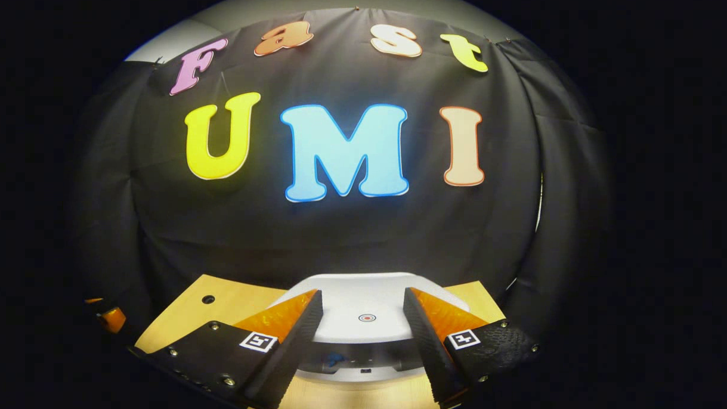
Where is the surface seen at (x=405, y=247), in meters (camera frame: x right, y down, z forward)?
(0.121, 0.140, 0.531)

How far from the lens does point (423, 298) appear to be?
12.4 centimetres

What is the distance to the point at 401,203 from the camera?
19.57 inches

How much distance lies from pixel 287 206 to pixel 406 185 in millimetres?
321

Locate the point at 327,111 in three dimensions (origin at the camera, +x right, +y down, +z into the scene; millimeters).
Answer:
(-89, -265, 420)

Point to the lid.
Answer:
(363, 301)

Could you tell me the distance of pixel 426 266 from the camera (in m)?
0.555

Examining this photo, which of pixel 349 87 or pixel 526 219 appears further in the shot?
pixel 526 219

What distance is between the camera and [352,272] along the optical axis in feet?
1.776

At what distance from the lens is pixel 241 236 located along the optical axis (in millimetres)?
489

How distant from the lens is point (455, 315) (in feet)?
0.294

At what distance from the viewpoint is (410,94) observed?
0.419 metres

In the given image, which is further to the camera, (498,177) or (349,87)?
(498,177)

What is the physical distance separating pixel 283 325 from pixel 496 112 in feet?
2.385

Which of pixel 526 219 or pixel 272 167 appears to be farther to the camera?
pixel 526 219

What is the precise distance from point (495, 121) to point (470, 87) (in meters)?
0.146

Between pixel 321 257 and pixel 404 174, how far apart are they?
349mm

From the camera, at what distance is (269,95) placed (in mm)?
391
